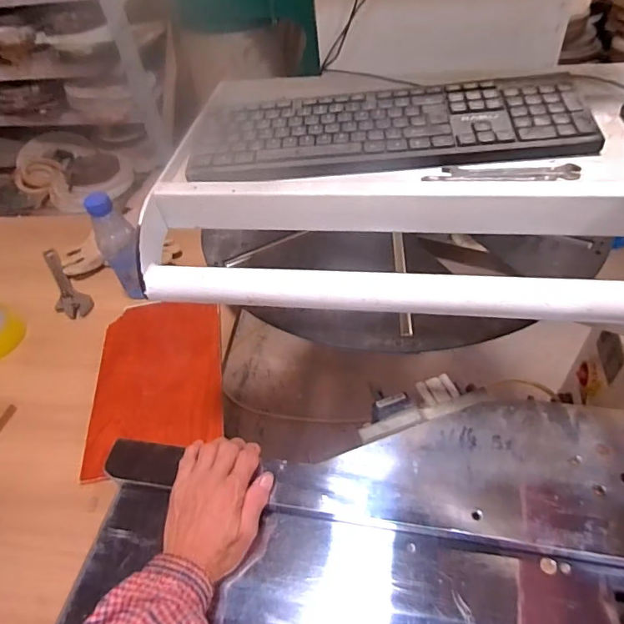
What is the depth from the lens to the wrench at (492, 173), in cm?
45.0
